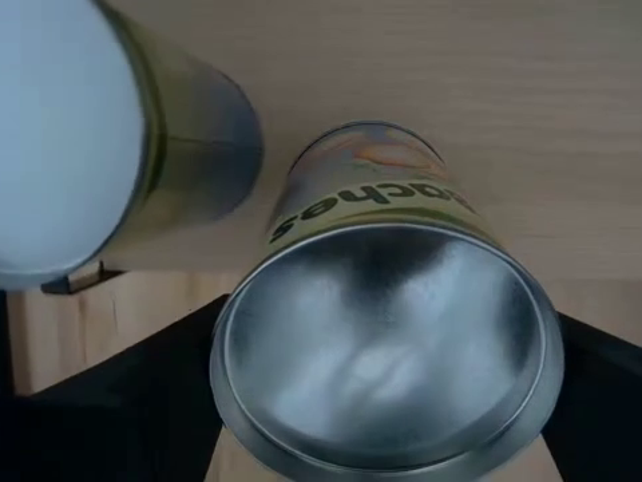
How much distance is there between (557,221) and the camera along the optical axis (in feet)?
0.556

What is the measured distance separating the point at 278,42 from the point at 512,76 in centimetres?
9.2

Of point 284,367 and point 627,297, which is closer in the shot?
point 284,367

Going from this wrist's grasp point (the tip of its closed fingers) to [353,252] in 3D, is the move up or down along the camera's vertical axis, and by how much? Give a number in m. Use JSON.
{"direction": "up", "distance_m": 0.018}

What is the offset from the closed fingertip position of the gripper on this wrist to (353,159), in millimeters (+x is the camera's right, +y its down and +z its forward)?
(-7, -41, 4)

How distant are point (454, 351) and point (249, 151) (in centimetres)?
10.9

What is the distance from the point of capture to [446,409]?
0.086 m

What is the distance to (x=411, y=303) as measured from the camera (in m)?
0.079

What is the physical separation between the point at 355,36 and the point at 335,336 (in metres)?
0.129

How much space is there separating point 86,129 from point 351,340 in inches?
2.62

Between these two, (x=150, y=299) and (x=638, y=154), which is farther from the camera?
(x=150, y=299)

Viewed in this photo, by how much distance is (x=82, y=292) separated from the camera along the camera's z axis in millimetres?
361

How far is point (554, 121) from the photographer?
16.3 centimetres

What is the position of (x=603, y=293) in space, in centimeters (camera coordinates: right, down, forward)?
(21.3, 4.0, 31.2)

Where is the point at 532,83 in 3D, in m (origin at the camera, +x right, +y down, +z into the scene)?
(0.082, -0.060, 0.162)

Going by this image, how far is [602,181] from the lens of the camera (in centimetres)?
16.5

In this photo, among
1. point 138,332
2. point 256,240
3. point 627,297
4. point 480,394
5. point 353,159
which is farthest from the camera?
point 138,332

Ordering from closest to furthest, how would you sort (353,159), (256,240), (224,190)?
1. (353,159)
2. (224,190)
3. (256,240)

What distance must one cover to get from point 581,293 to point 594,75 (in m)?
0.207

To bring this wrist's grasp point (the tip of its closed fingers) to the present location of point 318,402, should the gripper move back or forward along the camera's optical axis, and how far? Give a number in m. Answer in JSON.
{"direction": "back", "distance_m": 0.021}

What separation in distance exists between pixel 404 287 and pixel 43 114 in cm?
7.9

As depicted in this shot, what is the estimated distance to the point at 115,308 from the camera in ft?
1.178

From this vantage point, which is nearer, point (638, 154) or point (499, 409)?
point (499, 409)

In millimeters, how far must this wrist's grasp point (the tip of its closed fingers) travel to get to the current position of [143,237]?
63

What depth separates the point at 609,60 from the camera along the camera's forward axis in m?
0.157

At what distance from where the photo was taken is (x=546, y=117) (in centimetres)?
16.3

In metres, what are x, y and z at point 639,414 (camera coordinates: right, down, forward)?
(0.049, 0.027, 0.063)
